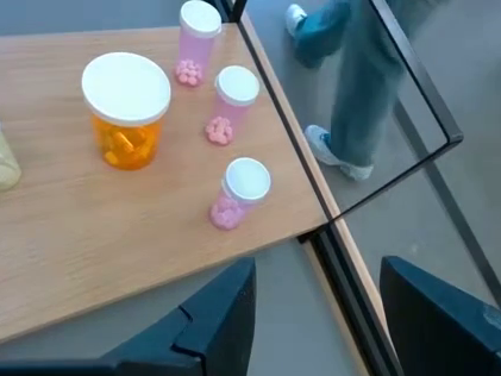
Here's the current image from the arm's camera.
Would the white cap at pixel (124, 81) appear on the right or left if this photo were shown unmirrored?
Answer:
left
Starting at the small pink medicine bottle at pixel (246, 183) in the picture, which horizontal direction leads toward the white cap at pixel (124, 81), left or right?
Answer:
left
